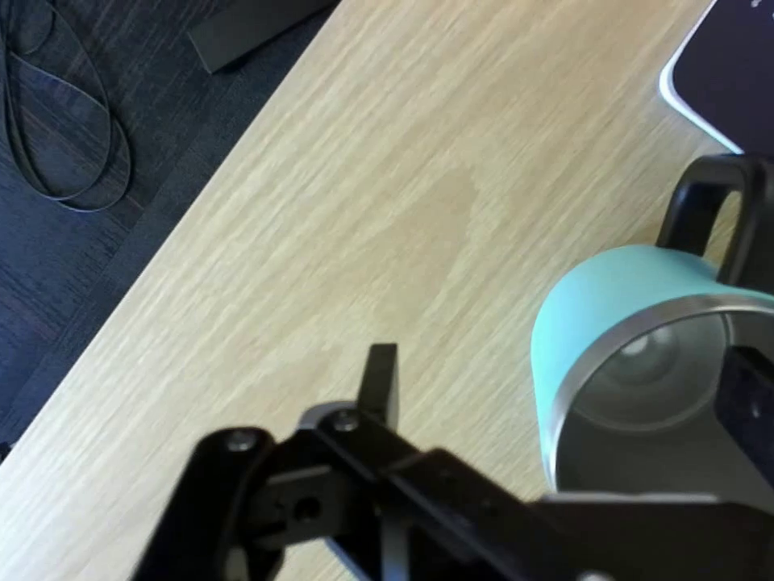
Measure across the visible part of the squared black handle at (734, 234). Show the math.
Physical size ≈ 3.8 cm
Edge pixels: (718, 282), (761, 155)
Apparent size = √((761 − 718)² + (282 − 155)²) = 134 px
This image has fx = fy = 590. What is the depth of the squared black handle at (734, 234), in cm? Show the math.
Depth = focal length × physical size ÷ apparent size = 590 × 3.8 ÷ 134 = 16.7 cm
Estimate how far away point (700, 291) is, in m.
0.161
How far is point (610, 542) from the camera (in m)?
0.086
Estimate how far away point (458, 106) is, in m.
0.253
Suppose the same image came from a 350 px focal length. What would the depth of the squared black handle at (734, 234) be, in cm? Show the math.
Depth = focal length × physical size ÷ apparent size = 350 × 3.8 ÷ 134 = 9.9 cm
